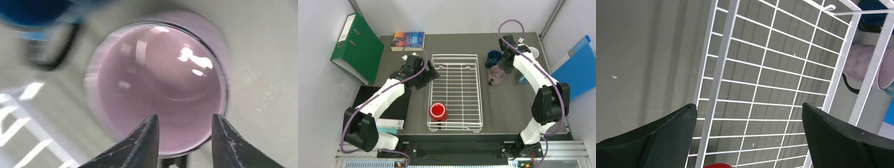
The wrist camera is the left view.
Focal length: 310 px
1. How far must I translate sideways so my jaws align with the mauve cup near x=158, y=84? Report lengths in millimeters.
Left: 26 mm
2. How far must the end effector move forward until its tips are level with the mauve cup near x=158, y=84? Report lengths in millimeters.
85 mm
